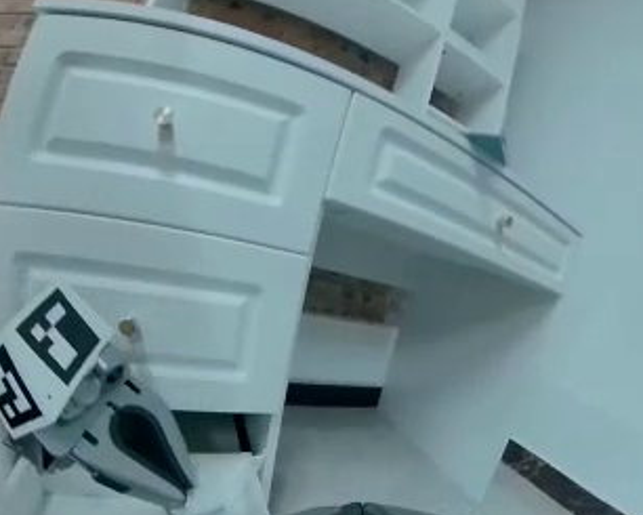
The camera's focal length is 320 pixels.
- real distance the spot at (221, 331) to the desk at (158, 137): 22.7 cm
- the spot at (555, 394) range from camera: 77.5 cm
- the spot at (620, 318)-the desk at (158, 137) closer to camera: the desk at (158, 137)
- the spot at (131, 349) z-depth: 33.5 cm
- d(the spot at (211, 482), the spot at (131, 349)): 23.5 cm
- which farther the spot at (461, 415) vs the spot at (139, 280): the spot at (461, 415)
